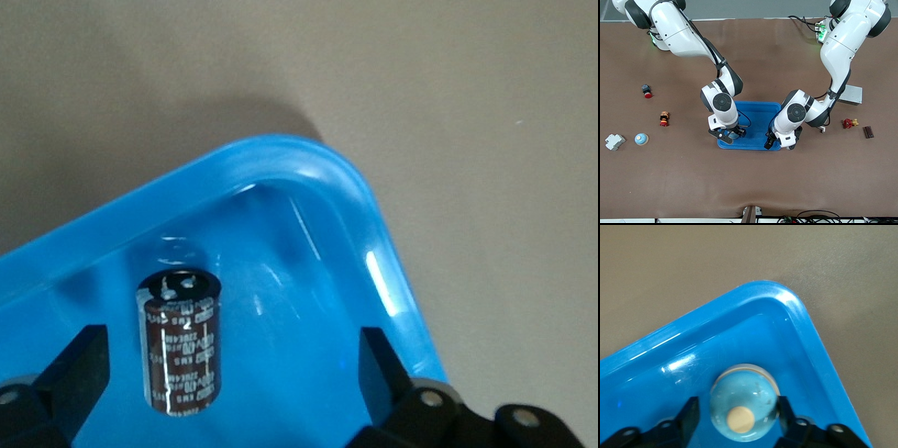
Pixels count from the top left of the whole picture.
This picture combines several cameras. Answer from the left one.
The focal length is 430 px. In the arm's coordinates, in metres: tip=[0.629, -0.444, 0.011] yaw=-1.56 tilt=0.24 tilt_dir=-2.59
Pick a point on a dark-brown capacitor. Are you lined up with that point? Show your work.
Dark-brown capacitor: at (181, 342)
Where the gripper would land: (231, 327)
Gap right in the image ~ -0.019 m
Gap up in the image ~ 0.013 m (measured in the arm's xy plane; from this camera angle, the point appears below the landing spot)
Image right, in the arm's axes = (cos(yaw), sin(yaw)) = (cos(-1.56), sin(-1.56)) = (0.011, -1.000)
Image up, in the arm's axes = (-sin(yaw), cos(yaw)) = (1.000, 0.011)
Move = gap right * image right + gap up * image up = -0.019 * (0.011, -1.000) + 0.013 * (1.000, 0.011) = (0.013, 0.019) m
New position = tip + move = (0.629, -0.444) + (0.013, 0.019) = (0.642, -0.425) m
Distance to move = sqrt(0.013**2 + 0.019**2) = 0.023 m
Lined up (within 0.02 m)? 0.023 >= 0.02, so no
